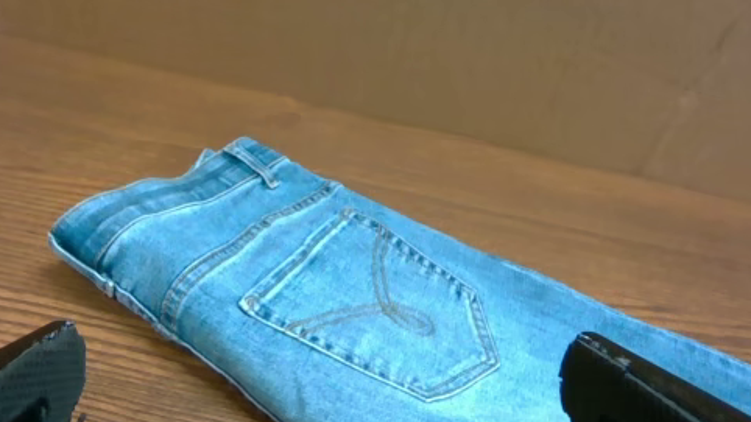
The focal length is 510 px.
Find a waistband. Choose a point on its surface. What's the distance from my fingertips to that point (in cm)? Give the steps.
Where the fingertips would meet: at (323, 350), depth ≈ 9.5 cm
Waistband: at (88, 228), depth ≈ 29.4 cm
Forward = object depth - fingertip depth = 29.4 - 9.5 = 19.9 cm
Right of the fingertips ≈ -14.0 cm
Down from the fingertips ≈ -0.1 cm
Distance = √(forward² + right² + down²) = √(19.9² + (-14.0)² + (-0.1)²) = 24.3 cm
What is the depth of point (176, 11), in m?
0.570
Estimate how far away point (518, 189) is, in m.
0.524
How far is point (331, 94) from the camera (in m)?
0.604
